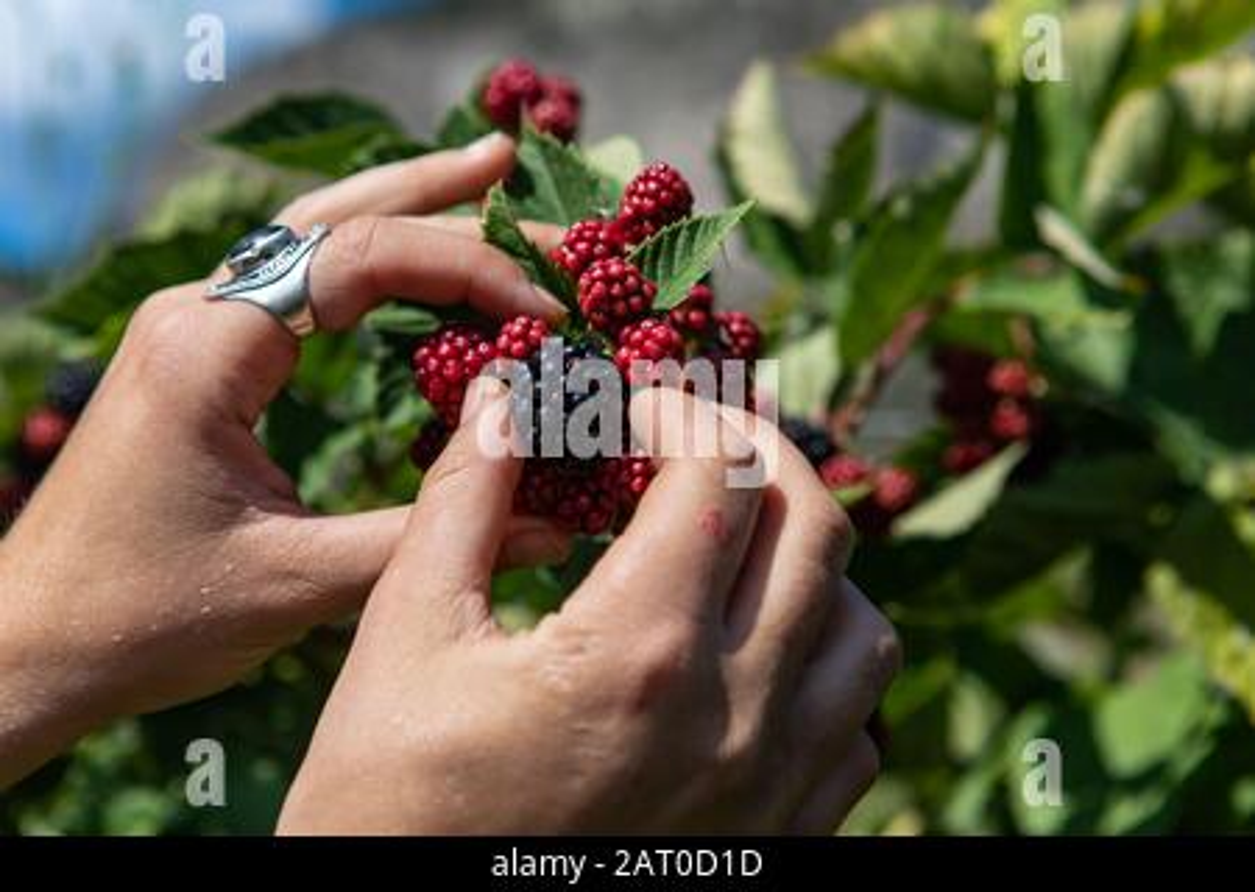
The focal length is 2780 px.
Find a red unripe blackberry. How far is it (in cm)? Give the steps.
Position in the image: (450, 366)
Edge pixels: (436, 411), (467, 324)
Size in pixels = sqrt((467 - 436)^2 + (411 - 324)^2) = 92 px
True size ≈ 1.7 cm
Distance = focal length * true size / size in pixels = 2780 * 1.7 / 92 = 51.4 cm
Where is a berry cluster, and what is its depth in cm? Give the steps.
Position in the image: (587, 341)
Edge pixels: (520, 508), (687, 185)
Size in pixels = sqrt((687 - 520)^2 + (508 - 185)^2) = 364 px
True size ≈ 6.6 cm
Distance = focal length * true size / size in pixels = 2780 * 6.6 / 364 = 50.4 cm
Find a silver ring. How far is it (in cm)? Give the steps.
Position in the image: (274, 274)
Edge pixels: (255, 232), (302, 335)
Size in pixels = sqrt((302 - 255)^2 + (335 - 232)^2) = 113 px
True size ≈ 2.2 cm
Distance = focal length * true size / size in pixels = 2780 * 2.2 / 113 = 54.1 cm
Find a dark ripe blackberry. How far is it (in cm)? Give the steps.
Position in the image: (556, 397)
Edge pixels: (534, 452), (575, 341)
Size in pixels = sqrt((575 - 534)^2 + (452 - 341)^2) = 118 px
True size ≈ 2.1 cm
Distance = focal length * true size / size in pixels = 2780 * 2.1 / 118 = 49.5 cm
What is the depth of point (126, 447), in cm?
52.4
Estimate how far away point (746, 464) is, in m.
0.470
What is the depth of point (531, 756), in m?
0.447
